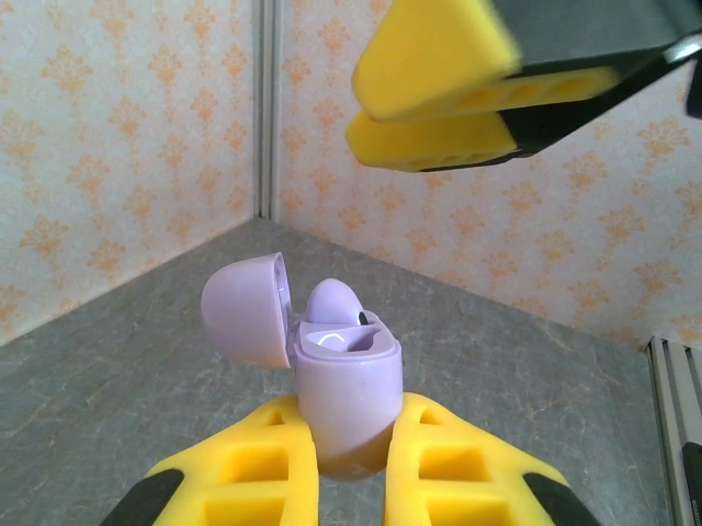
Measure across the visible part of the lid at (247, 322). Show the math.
Actual size ≈ 1.9 cm
Edge pixels: (240, 261), (252, 362)
Apparent size = √((252 - 240)² + (362 - 261)²) = 102 px
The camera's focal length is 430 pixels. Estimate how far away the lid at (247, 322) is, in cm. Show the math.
Distance = focal length · actual size / apparent size = 430 · 1.9 / 102 = 8.0 cm
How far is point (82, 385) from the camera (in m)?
0.47
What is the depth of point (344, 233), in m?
0.85
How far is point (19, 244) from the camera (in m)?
0.51
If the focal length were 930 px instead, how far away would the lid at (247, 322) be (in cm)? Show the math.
Distance = focal length · actual size / apparent size = 930 · 1.9 / 102 = 17.3 cm
